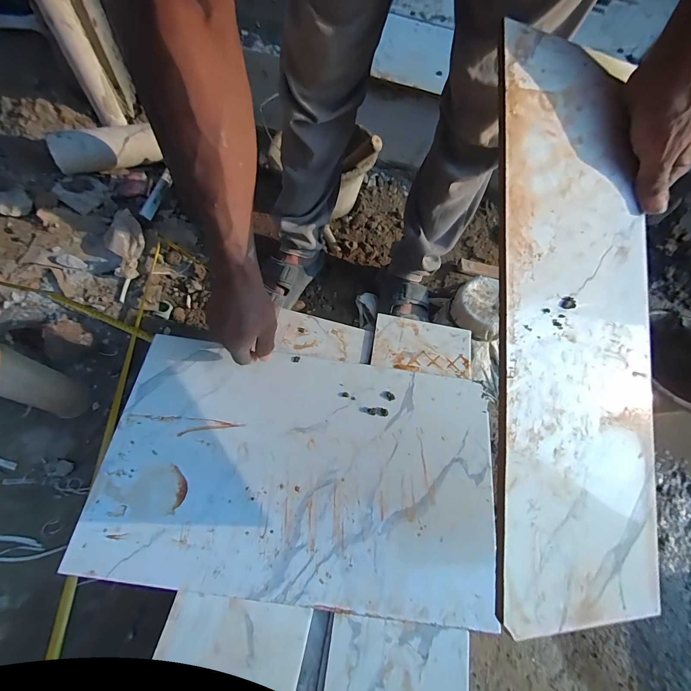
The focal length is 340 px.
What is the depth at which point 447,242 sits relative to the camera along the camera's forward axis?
66.4cm

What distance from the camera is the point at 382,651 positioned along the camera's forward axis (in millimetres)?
377

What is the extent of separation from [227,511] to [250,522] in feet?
0.098

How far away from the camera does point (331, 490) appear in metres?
0.431

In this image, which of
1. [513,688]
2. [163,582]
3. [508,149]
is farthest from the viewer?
[513,688]

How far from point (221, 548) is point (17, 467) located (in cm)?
46.6

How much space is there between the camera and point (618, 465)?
0.928 ft

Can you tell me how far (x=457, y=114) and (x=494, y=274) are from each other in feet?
1.532

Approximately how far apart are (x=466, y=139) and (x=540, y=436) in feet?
1.376

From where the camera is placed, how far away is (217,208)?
0.328 metres

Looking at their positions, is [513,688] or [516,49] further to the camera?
[513,688]

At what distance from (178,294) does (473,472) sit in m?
0.682

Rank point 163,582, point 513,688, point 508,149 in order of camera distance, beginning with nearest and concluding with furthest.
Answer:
point 508,149, point 163,582, point 513,688

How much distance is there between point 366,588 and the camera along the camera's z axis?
39.1cm

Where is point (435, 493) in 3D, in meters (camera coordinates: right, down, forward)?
(0.116, 0.190, 0.439)

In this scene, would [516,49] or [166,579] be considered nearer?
[516,49]

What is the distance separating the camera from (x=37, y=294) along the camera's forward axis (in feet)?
2.376

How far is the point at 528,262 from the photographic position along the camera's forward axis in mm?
275

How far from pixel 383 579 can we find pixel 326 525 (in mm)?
88

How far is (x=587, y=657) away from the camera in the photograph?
588 millimetres

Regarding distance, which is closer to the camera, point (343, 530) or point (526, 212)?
point (526, 212)

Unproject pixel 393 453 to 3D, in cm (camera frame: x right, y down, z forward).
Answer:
(6.4, 14.5, 45.5)

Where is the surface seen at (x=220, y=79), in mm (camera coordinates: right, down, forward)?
(-105, -223, 286)
